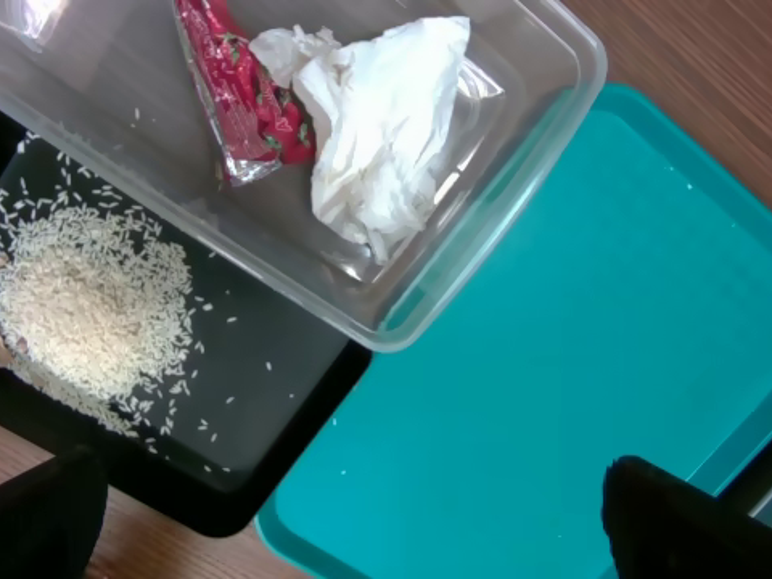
| remaining fingertip advance to the black tray near <214, 504> | 0.21 m |
| three-part TCP move to the red foil wrapper near <261, 127> | Left 0.06 m; up 0.02 m; forward 0.25 m |
| alignment offset from the tool axis to the black tray near <214, 504> | Left 0.11 m; down 0.24 m |
